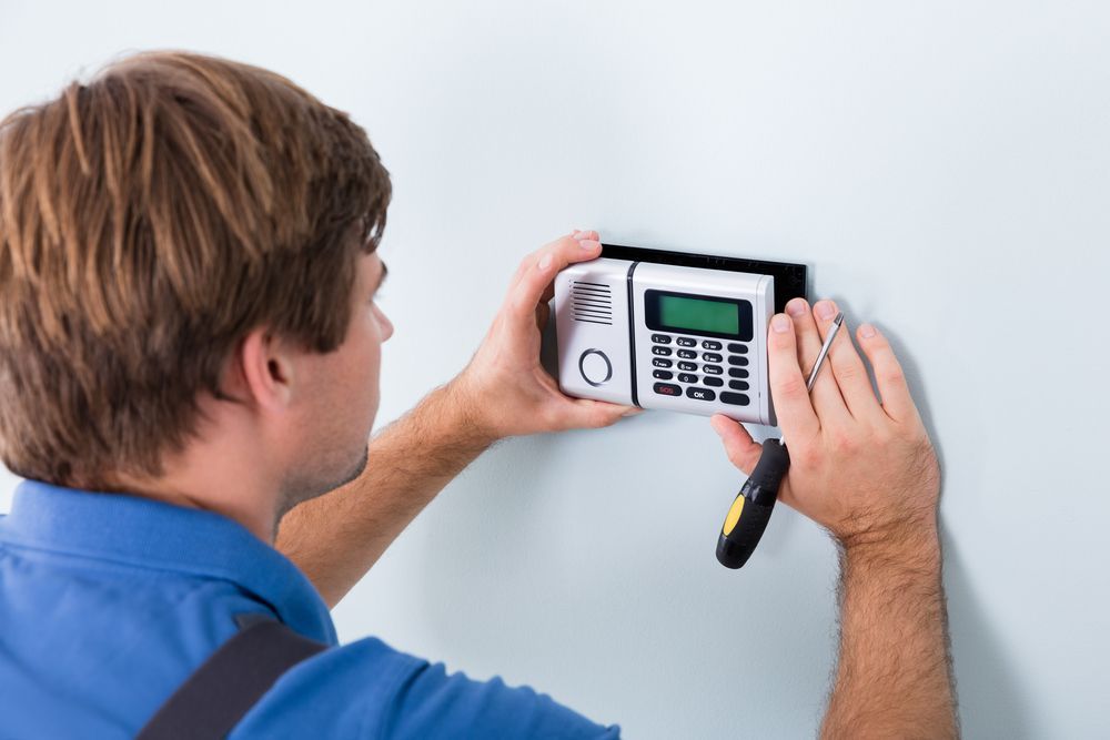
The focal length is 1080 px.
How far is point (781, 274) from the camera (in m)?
0.801
